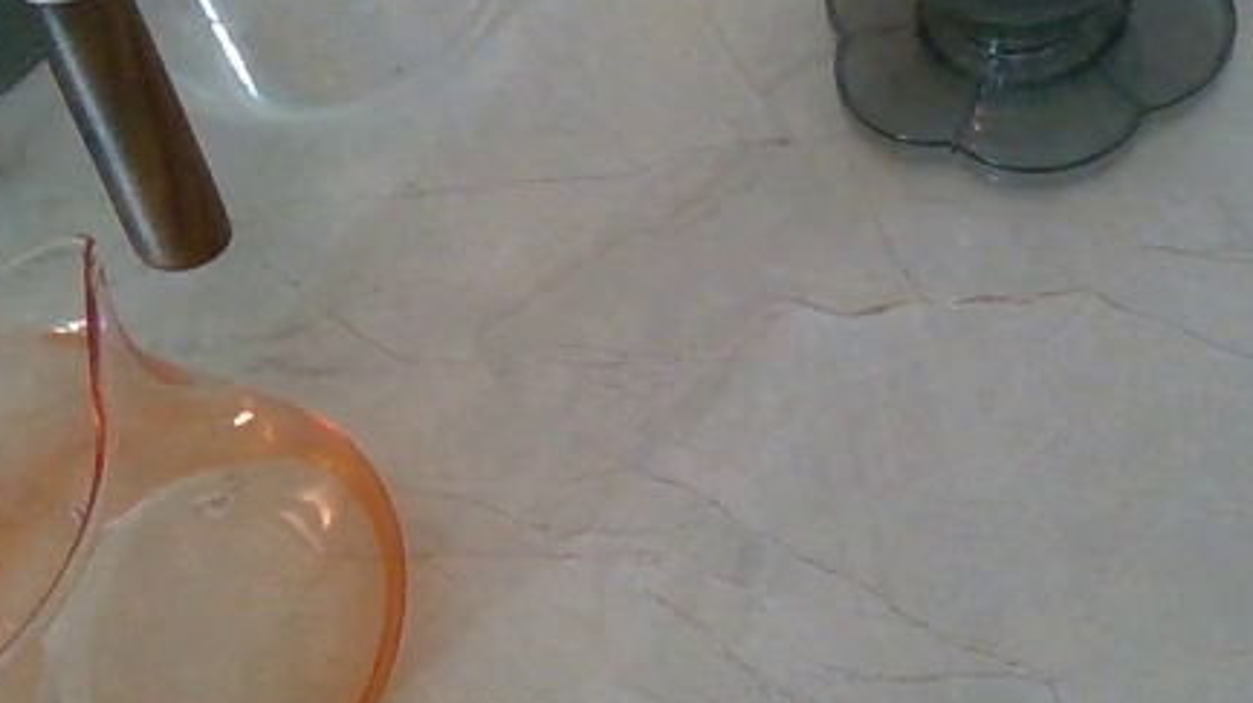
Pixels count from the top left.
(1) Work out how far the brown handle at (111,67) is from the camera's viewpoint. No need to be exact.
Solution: It's about 23 cm away.
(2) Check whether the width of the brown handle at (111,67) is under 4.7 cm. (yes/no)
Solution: Yes.
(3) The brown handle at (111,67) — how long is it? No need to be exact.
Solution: Estimated 6 cm.
